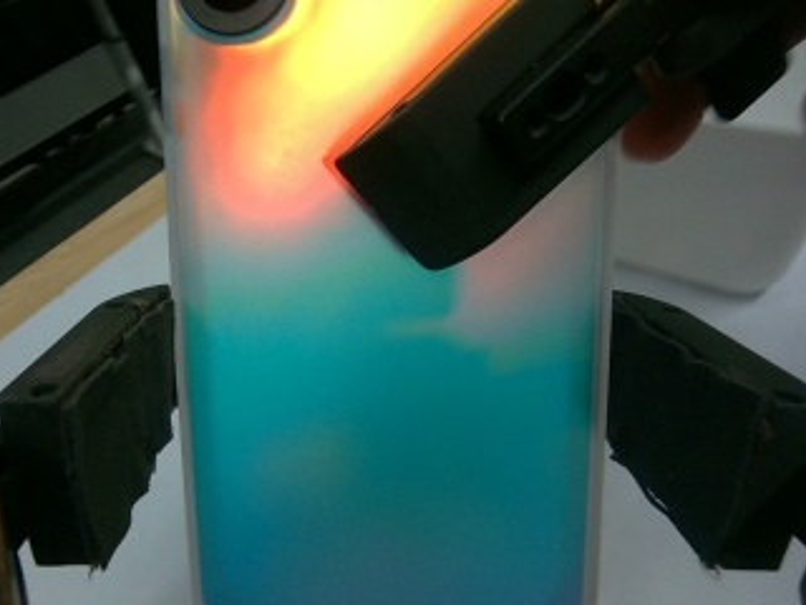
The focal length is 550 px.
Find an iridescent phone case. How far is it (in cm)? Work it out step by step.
Location: (394, 384)
Opposite edges: (180, 302), (603, 302)
Size in the image = 603 - 180 = 423 px
True size ≈ 6.6 cm
Distance from the camera = focal length × true size / size in the image = 550 × 6.6 / 423 = 8.6 cm
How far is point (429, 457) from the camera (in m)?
0.085
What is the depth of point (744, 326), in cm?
25.6
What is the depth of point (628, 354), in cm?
8.5
